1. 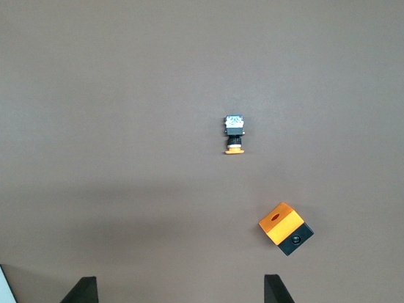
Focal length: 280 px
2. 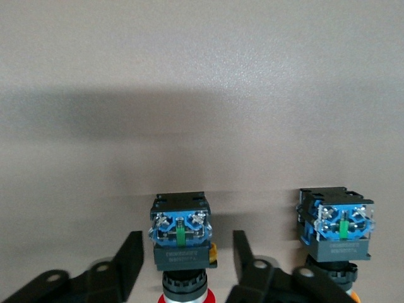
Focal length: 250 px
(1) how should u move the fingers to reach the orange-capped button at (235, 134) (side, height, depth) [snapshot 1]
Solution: Right 0.086 m, up 0.099 m, forward 0.421 m.
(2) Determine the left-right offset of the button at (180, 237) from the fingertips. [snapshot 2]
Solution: Left 0.002 m.
